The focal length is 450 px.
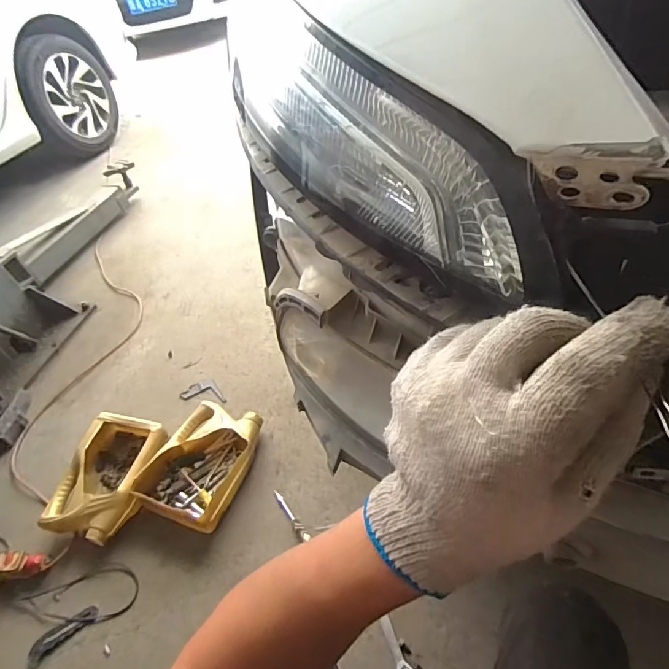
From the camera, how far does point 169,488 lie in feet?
3.575

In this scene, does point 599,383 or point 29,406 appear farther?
point 29,406

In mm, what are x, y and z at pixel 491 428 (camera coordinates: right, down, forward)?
(54, 33, 154)

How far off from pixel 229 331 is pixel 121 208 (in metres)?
1.118

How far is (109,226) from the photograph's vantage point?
2073 millimetres

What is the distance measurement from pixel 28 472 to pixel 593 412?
1.413 metres

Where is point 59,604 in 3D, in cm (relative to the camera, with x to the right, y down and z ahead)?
(-59.6, 58.4, 96.7)

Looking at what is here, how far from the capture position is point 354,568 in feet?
0.767

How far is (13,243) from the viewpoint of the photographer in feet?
5.631

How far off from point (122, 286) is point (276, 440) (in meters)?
0.985

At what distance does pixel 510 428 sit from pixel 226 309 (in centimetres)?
147.0

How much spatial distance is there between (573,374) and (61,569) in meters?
1.216

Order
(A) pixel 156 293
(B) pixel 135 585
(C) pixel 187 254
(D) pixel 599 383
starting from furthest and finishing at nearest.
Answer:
(C) pixel 187 254 → (A) pixel 156 293 → (B) pixel 135 585 → (D) pixel 599 383

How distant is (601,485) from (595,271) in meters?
0.127

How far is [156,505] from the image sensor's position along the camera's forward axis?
3.379 feet

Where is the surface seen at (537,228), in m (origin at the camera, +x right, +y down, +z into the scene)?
(0.091, -0.048, 0.200)

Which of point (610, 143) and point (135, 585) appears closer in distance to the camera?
point (610, 143)

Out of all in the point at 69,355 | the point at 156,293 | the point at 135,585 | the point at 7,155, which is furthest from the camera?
the point at 7,155

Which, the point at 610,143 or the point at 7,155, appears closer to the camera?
the point at 610,143

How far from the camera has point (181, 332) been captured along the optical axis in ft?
4.946

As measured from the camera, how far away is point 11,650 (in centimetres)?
91.9

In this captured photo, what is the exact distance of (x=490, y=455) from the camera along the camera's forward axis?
0.151 meters

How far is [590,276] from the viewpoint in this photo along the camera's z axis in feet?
0.810
